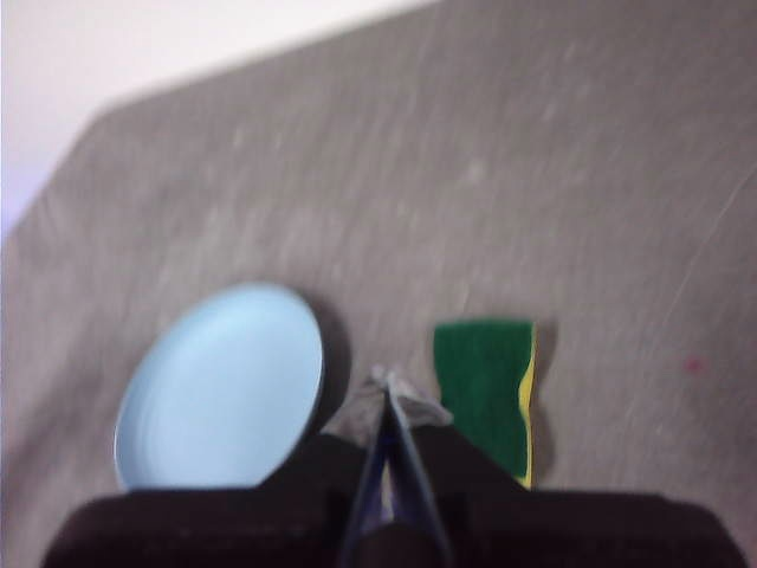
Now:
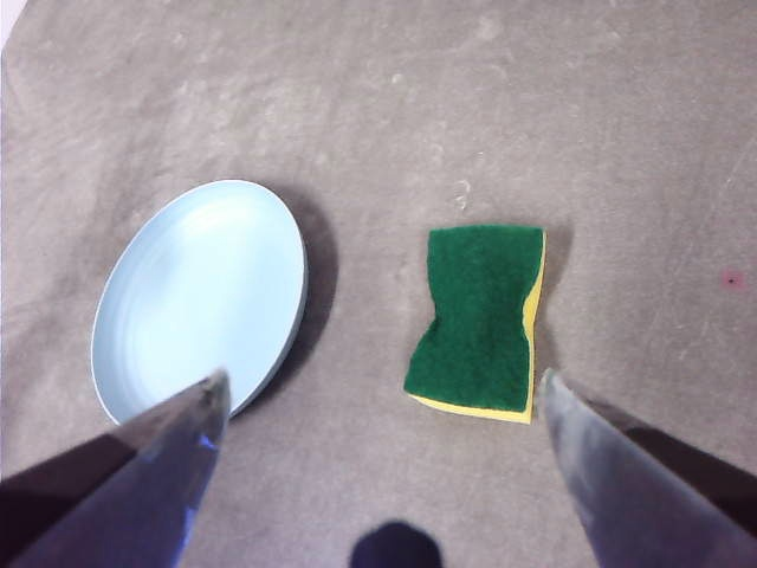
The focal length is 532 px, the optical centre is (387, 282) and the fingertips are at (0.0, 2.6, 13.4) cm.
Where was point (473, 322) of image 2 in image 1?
[476, 402]
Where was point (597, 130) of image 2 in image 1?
[571, 248]
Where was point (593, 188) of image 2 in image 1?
[571, 292]
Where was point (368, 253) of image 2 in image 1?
[379, 348]
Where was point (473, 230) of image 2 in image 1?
[472, 326]
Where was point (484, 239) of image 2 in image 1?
[482, 334]
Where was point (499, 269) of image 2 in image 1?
[497, 358]
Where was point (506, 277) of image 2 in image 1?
[503, 365]
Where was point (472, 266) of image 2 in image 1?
[473, 356]
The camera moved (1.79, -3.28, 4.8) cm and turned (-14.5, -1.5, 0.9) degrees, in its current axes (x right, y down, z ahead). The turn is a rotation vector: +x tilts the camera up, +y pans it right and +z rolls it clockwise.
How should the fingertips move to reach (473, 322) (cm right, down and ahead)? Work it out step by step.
In image 1: (476, 402)
Lens distortion: small
With the camera's turn undone = (476, 402) rotated by (14.5, 1.5, -0.9) degrees = (489, 264)
Disparity in y = 264 − 322 = -58 px
Pixels from centre = 264 − 282 = -18 px
Depth = (focal length × move down − pixels from centre × move ahead) / disparity = (532 × (-3.28) − (-18) × 4.8) / (-58) = (-1744.96 − (-86.4)) / (-58) = -1658.56 / (-58) = 28.6 cm
Right of the camera = (x − centre x) × depth / focal length = (473 − 387) × 28.6 / 532 = 4.6 cm
Down from the camera = (y − centre y) × depth / focal length = (322 − 282) × 28.6 / 532 = 2.2 cm
From the fingertips = (right, down, depth) − fingertips = (4.6, 2.2, 28.6) − (0.0, 2.6, 13.4) = (4.6, -0.4, 15.2) cm
Between the fingers? no
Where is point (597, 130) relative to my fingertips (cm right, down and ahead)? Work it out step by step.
In image 1: (571, 248)
Lens distortion: small
With the camera's turn undone = (571, 248) rotated by (14.5, 1.5, -0.9) degrees = (595, 103)
Disparity in y = 103 − 130 = -27 px
Pixels from centre = 103 − 282 = -179 px
Depth = (focal length × move down − pixels from centre × move ahead) / disparity = (532 × (-3.28) − (-179) × 4.8) / (-27) = (-1744.96 − (-859.2)) / (-27) = -885.76 / (-27) = 32.8 cm
Right of the camera = (x − centre x) × depth / focal length = (597 − 387) × 32.8 / 532 = 12.9 cm
Down from the camera = (y − centre y) × depth / focal length = (130 − 282) × 32.8 / 532 = -9.4 cm
From the fingertips = (right, down, depth) − fingertips = (12.9, -9.4, 32.8) − (0.0, 2.6, 13.4) = (12.9, -12.0, 19.4) cm
Between the fingers? no
